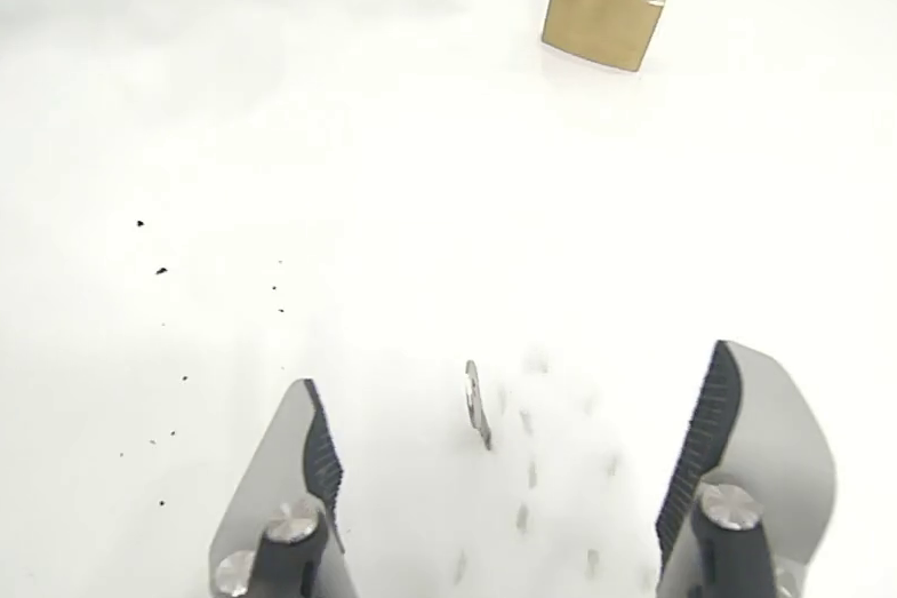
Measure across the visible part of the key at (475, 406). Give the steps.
Actual size ≈ 2.7 cm
Opposite edges: (466, 362), (484, 444)
Apparent size = √((484 − 466)² + (444 − 362)²) = 84 px
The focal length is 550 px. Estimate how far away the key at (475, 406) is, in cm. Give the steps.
Distance from the camera = focal length × actual size / apparent size = 550 × 2.7 / 84 = 17.7 cm
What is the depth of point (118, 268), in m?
0.18
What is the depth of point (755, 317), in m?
0.20
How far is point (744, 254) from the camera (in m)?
0.21
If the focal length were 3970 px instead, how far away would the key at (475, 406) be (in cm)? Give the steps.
Distance from the camera = focal length × actual size / apparent size = 3970 × 2.7 / 84 = 127.6 cm
